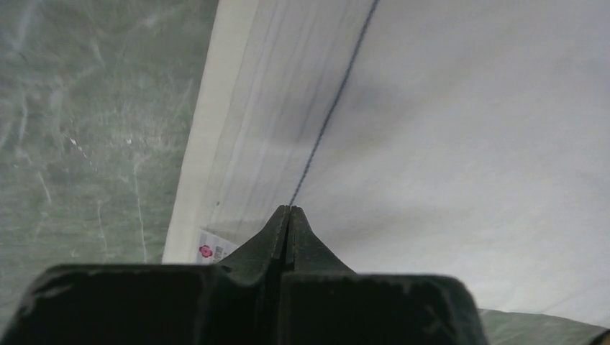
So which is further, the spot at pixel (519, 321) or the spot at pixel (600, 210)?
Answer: Depth comparison of the spot at pixel (519, 321) and the spot at pixel (600, 210): the farther is the spot at pixel (519, 321).
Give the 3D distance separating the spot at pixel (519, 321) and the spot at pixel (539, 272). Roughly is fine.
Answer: A string stretched from the spot at pixel (519, 321) to the spot at pixel (539, 272) would measure 0.08 m.
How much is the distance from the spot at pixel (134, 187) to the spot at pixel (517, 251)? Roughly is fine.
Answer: Measured point to point, the spot at pixel (134, 187) and the spot at pixel (517, 251) are 0.32 m apart.
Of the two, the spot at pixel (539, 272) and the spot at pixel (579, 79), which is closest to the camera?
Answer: In the depth comparison of the spot at pixel (539, 272) and the spot at pixel (579, 79), the closer one is the spot at pixel (579, 79).
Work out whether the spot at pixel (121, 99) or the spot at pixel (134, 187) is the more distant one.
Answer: Between the spot at pixel (121, 99) and the spot at pixel (134, 187), the greater distance from the camera belongs to the spot at pixel (134, 187).
